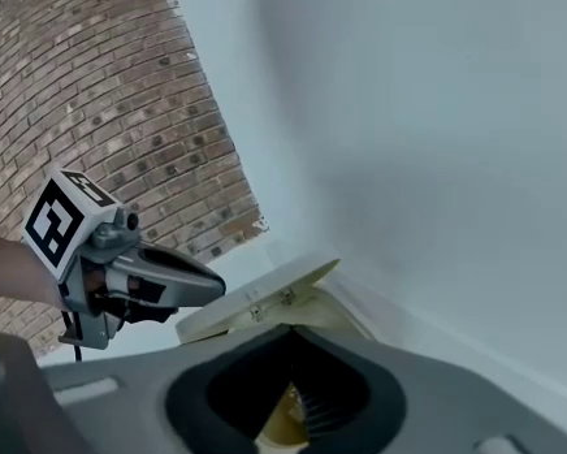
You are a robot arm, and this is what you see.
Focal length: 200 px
> I want to know how far point (247,82) is from the camera. I need it in cm. No need to be exact. Say it as you would aloud.
Forty-three centimetres
> For this image, determine the depth of point (141,350). I need it in cm. No need to be exact. Say it as you would aloud.
Sixty-eight centimetres
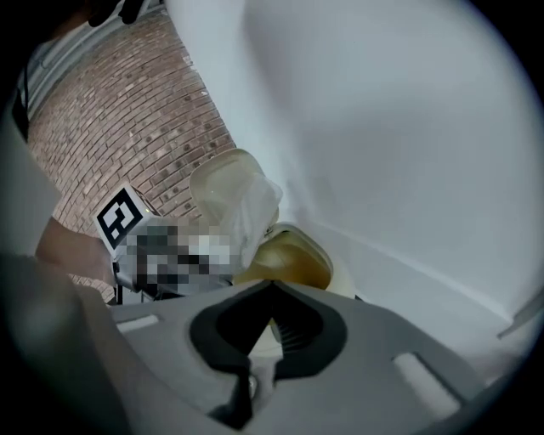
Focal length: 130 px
> I want to know how far point (225,161) is from the camera. I need it in cm. No need to be exact. Say it as you would aloud.
Twenty-eight centimetres
> For this image, determine the depth of point (235,126). I need it in cm. No need to be exact. Say it as you would aloud.
Fifty-five centimetres
